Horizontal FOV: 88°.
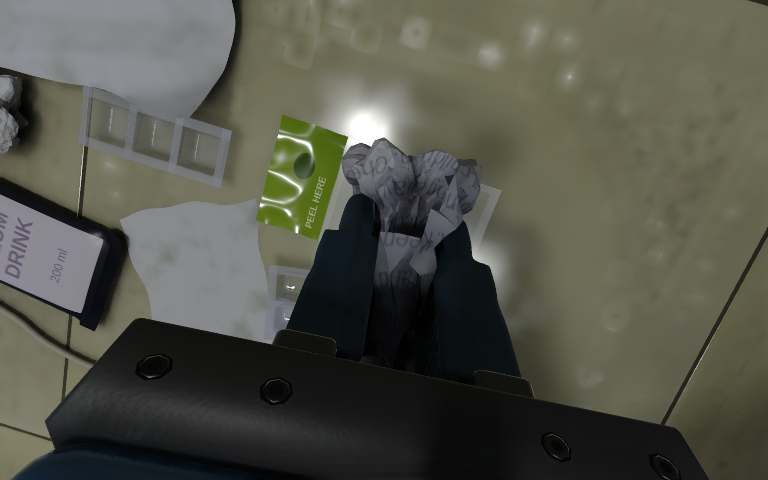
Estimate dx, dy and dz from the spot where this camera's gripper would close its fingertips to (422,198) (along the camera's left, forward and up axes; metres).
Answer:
(-0.006, -0.024, 0.012)

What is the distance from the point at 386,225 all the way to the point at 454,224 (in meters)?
0.020

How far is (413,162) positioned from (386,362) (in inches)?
2.49

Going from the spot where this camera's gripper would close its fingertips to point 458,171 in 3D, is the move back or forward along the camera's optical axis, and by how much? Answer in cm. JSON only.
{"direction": "back", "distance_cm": 2.6}

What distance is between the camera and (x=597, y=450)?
0.062m

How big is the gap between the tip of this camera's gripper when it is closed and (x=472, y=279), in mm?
47

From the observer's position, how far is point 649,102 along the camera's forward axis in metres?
0.270

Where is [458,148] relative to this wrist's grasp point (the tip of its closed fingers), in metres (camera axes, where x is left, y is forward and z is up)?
(-0.047, 0.134, 0.064)

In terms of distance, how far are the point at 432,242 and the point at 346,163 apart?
47 mm

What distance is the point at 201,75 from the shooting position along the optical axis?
0.903 ft

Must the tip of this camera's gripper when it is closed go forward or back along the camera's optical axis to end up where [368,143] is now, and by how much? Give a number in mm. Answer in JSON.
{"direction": "forward", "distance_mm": 138}

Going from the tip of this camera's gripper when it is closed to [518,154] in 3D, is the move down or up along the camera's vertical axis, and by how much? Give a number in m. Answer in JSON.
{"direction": "up", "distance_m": 0.059}

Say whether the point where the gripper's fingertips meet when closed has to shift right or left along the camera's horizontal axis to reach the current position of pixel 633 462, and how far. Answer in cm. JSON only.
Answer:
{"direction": "right", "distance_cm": 3.2}

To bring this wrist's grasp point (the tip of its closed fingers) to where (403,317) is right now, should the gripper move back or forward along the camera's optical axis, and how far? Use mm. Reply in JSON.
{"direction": "back", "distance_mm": 41}

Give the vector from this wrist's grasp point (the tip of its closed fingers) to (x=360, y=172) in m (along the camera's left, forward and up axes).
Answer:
(0.013, -0.032, 0.019)

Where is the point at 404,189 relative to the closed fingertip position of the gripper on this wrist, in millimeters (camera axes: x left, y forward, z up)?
(0, -32, 14)

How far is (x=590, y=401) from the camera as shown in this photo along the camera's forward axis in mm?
324

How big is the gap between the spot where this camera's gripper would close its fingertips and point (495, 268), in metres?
0.173

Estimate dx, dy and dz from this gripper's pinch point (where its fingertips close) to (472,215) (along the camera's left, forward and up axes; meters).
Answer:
(-0.059, 0.144, 0.017)

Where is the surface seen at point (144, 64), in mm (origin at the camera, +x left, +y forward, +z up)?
(165, 276, 121)
